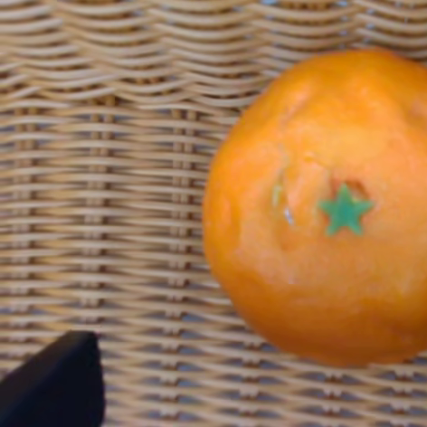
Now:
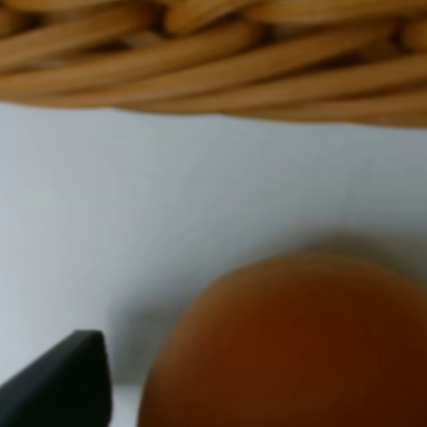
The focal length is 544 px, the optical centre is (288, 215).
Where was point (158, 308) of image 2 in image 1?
out of view
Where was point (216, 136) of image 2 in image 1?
out of view
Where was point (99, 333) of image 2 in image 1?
on the gripper
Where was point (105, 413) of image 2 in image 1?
on the gripper
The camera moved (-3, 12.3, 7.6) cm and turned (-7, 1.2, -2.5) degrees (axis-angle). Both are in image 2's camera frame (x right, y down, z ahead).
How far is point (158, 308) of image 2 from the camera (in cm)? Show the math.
Match in image 1: out of view, so can't triangulate
Estimated depth ≈ 12.7 cm
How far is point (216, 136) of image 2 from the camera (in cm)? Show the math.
Match in image 1: out of view, so can't triangulate
Estimated depth ≈ 12.2 cm
